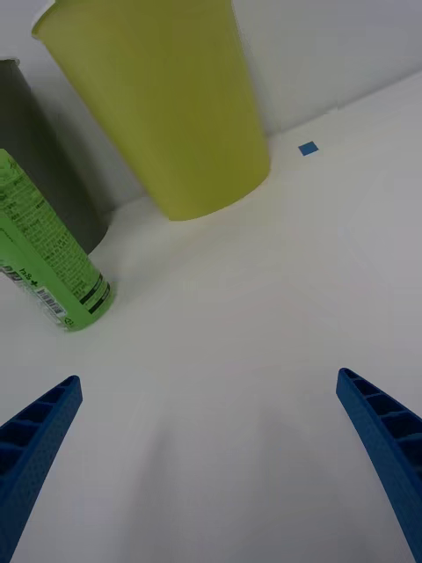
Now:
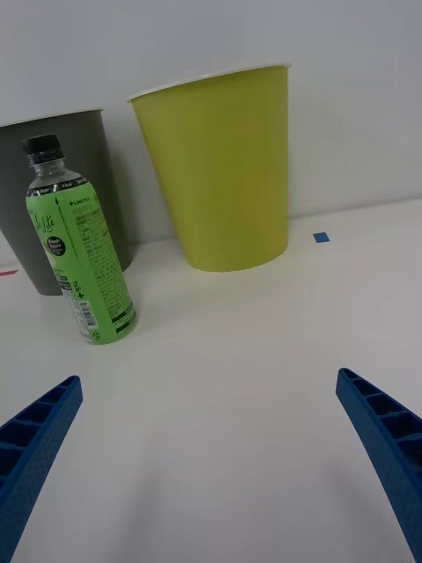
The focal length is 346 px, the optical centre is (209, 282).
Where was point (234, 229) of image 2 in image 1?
[200, 163]
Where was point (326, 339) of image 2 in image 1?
[325, 268]
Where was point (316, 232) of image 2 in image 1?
[302, 144]
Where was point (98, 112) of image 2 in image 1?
[10, 64]
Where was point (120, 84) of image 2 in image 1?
[31, 22]
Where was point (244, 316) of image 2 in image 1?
[228, 261]
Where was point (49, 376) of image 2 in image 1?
[28, 377]
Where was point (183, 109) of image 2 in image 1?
[93, 24]
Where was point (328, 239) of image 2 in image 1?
[316, 148]
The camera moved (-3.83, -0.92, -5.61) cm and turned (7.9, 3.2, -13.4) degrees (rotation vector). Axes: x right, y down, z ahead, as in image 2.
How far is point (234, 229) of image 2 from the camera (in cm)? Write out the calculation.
Match in image 1: (200, 163)
Lens distortion: small
Without the rotation = (200, 163) rotated by (-7.9, -3.2, 13.4) degrees = (203, 213)
Shift in x = 203 - 234 = -31 px
Pixels from centre = 203 - 209 = -6 px
Depth = (focal length × move right - pixels from centre × move ahead) / shift = (346 × (-3.83) - (-6) × (-5.61)) / (-31) = (-1325.18 - 33.66) / (-31) = -1358.84 / (-31) = 43.8 cm
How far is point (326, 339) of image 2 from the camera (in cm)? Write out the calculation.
Match in image 1: (325, 268)
Lens distortion: small
Without the rotation = (325, 268) rotated by (-7.9, -3.2, 13.4) degrees = (300, 340)
Shift in x = 300 - 326 = -26 px
Pixels from centre = 300 - 209 = 91 px
Depth = (focal length × move right - pixels from centre × move ahead) / shift = (346 × (-3.83) - 91 × (-5.61)) / (-26) = (-1325.18 - (-510.51)) / (-26) = -814.67 / (-26) = 31.3 cm
